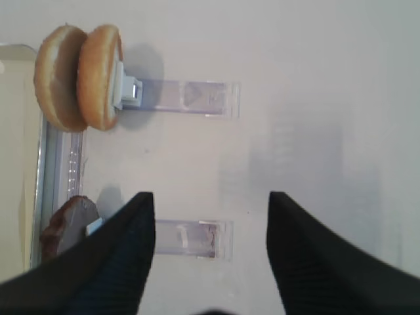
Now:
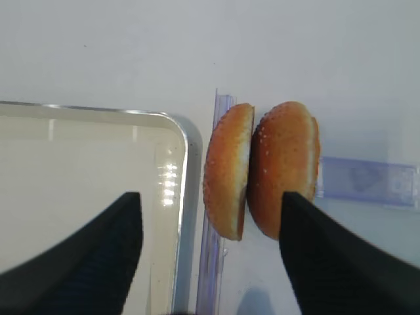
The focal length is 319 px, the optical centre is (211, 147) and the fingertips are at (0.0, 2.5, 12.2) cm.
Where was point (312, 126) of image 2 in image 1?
[111, 38]
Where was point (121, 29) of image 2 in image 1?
out of view
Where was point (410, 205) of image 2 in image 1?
[221, 114]
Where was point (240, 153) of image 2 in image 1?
[49, 55]
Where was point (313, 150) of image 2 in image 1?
[108, 53]
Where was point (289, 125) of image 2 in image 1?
[94, 37]
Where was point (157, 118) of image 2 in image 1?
[20, 49]
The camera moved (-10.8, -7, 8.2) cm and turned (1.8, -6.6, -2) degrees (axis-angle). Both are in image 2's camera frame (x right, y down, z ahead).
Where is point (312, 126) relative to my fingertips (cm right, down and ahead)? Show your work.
Match in image 1: (111, 38)
Lens distortion: small
With the camera's turn undone = (111, 38) rotated by (-1.8, 6.6, 2) degrees = (154, 49)
Disparity in x = 154 - 312 = -158 px
Pixels from centre = 154 - 211 = -57 px
Depth = (focal length * move right - pixels from centre * move ahead) / disparity = (319 * (-10.8) - (-57) * 8.2) / (-158) = (-3445.2 - (-467.4)) / (-158) = -2977.8 / (-158) = 18.8 cm
Right of the camera = (x - centre x) * depth / focal length = (312 - 211) * 18.8 / 319 = 6.0 cm
Down from the camera = (y - centre y) * depth / focal length = (126 - 147) * 18.8 / 319 = -1.2 cm
From the fingertips = (right, down, depth) - fingertips = (6.0, -1.2, 18.8) - (0.0, 2.5, 12.2) = (6.0, -3.7, 6.6) cm
Between the fingers? no
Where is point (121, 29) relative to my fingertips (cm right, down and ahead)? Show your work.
Match in image 1: out of view, so can't triangulate
Depth by eye ≈ 30.5 cm
Right of the camera = (x - centre x) * depth / focal length = (121 - 211) * 30.5 / 319 = -8.6 cm
Down from the camera = (y - centre y) * depth / focal length = (29 - 147) * 30.5 / 319 = -11.3 cm
From the fingertips = (right, down, depth) - fingertips = (-8.6, -11.3, 30.5) - (0.0, 2.5, 12.2) = (-8.6, -13.8, 18.3) cm
Between the fingers? no
